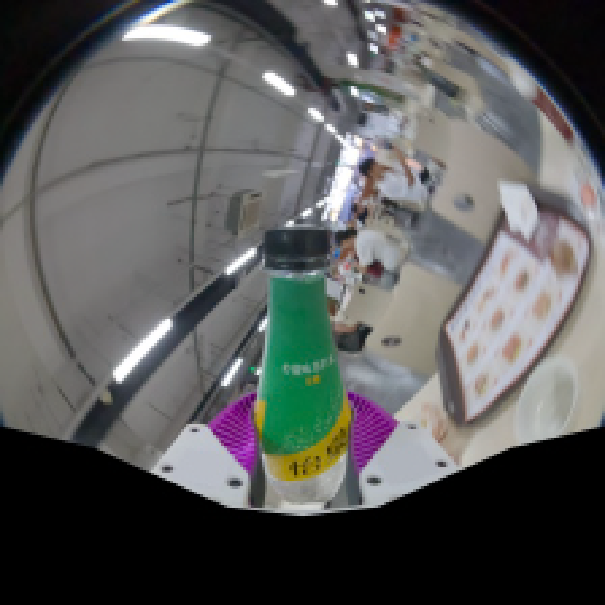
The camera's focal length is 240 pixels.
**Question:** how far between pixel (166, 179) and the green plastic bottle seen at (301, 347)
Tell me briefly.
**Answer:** 3.79 m or so.

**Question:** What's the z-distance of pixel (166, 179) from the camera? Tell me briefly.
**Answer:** Close to 2.71 m.

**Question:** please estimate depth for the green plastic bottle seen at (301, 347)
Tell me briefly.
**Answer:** 0.09 m from the camera.

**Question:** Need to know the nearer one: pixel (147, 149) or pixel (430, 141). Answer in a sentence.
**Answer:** Pixel (430, 141) is closest.

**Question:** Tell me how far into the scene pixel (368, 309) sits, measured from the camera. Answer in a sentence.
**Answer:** It's about 1.92 m away.

